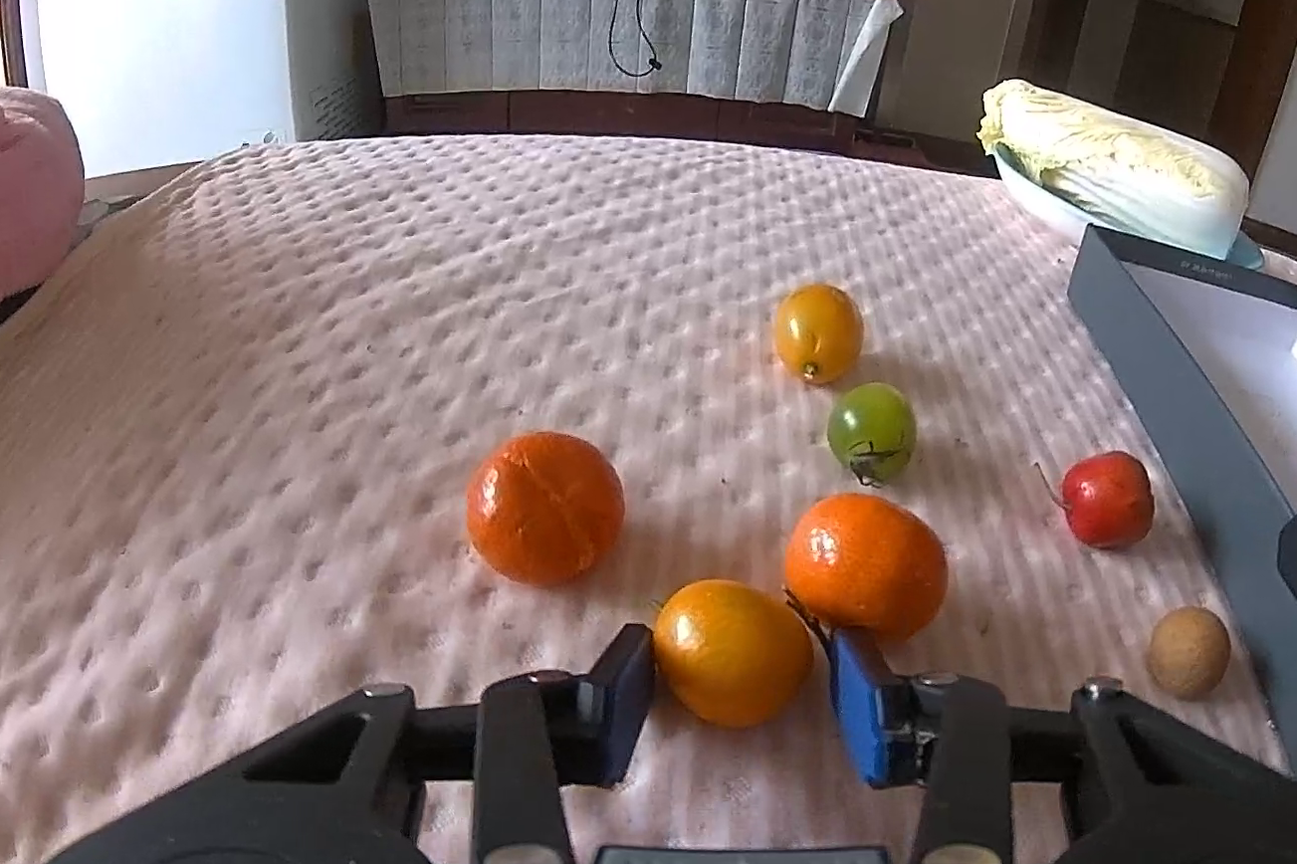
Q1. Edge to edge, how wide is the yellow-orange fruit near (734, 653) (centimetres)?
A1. 3.5 centimetres

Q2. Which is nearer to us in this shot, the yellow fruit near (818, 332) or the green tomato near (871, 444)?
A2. the green tomato

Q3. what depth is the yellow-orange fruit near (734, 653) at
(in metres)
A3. 0.150 metres

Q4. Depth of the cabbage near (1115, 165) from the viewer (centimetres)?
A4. 40.2 centimetres

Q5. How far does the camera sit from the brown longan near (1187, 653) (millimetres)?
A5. 169 millimetres

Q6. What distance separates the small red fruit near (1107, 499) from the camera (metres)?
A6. 0.205 metres

